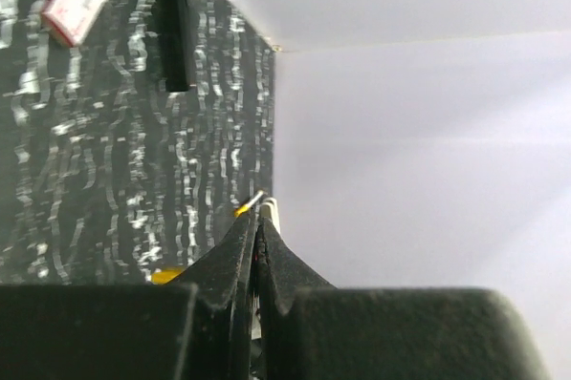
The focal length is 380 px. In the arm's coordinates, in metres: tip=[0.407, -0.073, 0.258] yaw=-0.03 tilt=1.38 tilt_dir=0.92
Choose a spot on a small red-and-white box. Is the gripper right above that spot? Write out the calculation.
Small red-and-white box: pixel (70, 12)
Going straight down, the gripper lands: left of the picture
Error right in the picture ~ 0.118 m
Error up in the picture ~ 0.178 m
Picture right, in the arm's axes = (cos(yaw), sin(yaw)) = (cos(-0.03), sin(-0.03)) = (1.000, -0.030)
Picture up, in the arm's axes = (-sin(yaw), cos(yaw)) = (0.030, 1.000)
Move = error right * picture right + error up * picture up = 0.118 * (1.000, -0.030) + 0.178 * (0.030, 1.000) = (0.123, 0.174) m
Goal = tip + move = (0.407, -0.073) + (0.123, 0.174) = (0.530, 0.101) m
Distance to move = sqrt(0.123**2 + 0.174**2) = 0.213 m
Lined up (within 0.02 m)? 0.213 >= 0.02, so no
